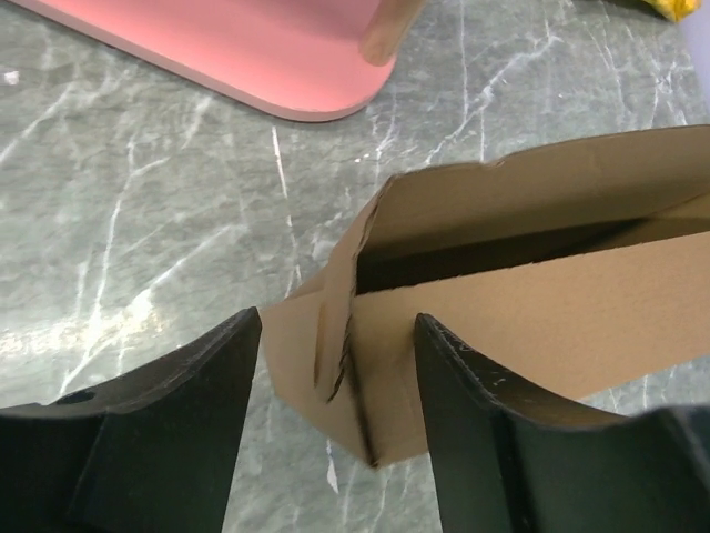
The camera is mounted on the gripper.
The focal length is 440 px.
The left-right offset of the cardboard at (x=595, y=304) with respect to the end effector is 10.9 centimetres right.
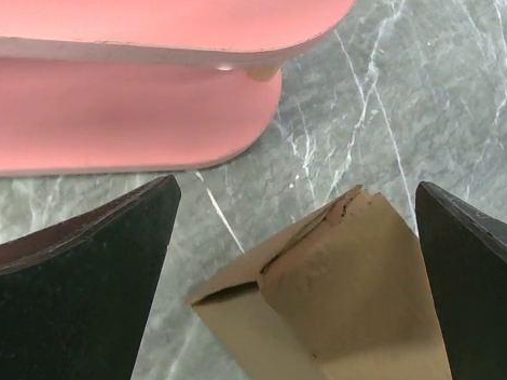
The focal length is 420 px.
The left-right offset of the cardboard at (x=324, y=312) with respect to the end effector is 1.1 centimetres right.
